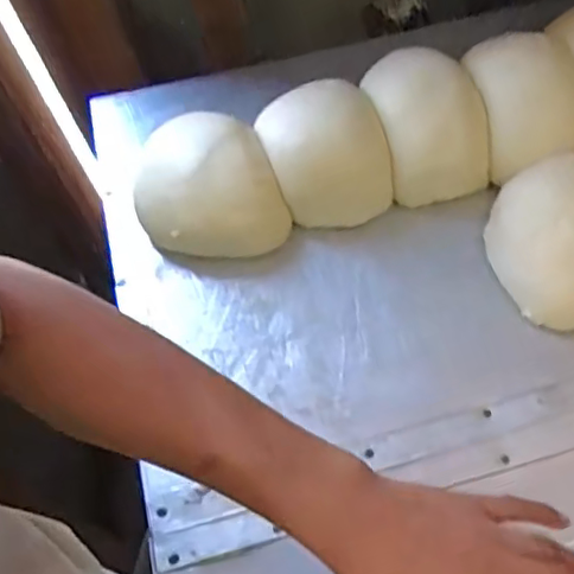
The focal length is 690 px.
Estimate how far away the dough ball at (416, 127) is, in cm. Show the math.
Edges: (404, 48), (452, 199)
Physical size ~ 13.8 cm
Size in pixels = sqrt((452 - 404)**2 + (199 - 48)**2) = 158 px
Distance from the camera = focal length * physical size / size in pixels = 690 * 13.8 / 158 = 60.3 cm
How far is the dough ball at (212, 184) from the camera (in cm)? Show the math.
Edges: (134, 207), (288, 208)
Physical size ~ 13.0 cm
Size in pixels = sqrt((288 - 134)**2 + (208 - 207)**2) = 154 px
Distance from the camera = focal length * physical size / size in pixels = 690 * 13.0 / 154 = 58.2 cm
